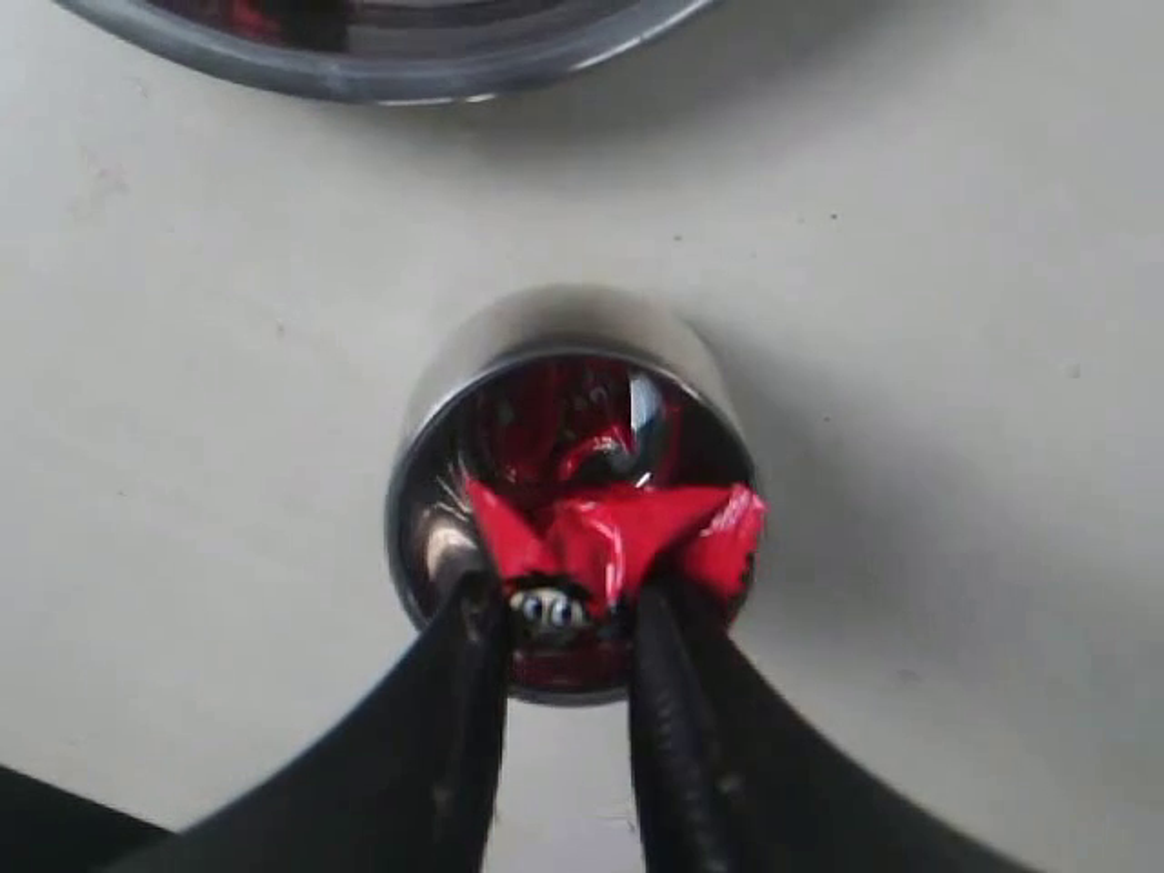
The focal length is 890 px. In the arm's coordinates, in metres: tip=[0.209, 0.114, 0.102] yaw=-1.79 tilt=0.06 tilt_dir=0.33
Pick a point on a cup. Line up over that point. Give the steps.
Cup: at (548, 326)
Spot straight below the gripper: (584, 394)
Error right in the picture ≈ -0.007 m
Error up in the picture ≈ 0.031 m
Picture right, in the arm's axes = (cos(yaw), sin(yaw)) = (cos(-1.79), sin(-1.79)) = (-0.217, -0.976)
Picture up, in the arm's axes = (-sin(yaw), cos(yaw)) = (0.976, -0.217)
Move = error right × picture right + error up × picture up = -0.007 × (-0.217, -0.976) + 0.031 × (0.976, -0.217) = (0.032, 0.000) m
Target = tip + move = (0.209, 0.114) + (0.032, 0.000) = (0.241, 0.114) m
Distance to move = √(0.032² + 0.000²) = 0.032 m
Lined up before the move (within 0.02 m)? 0.032 ≥ 0.02, so no
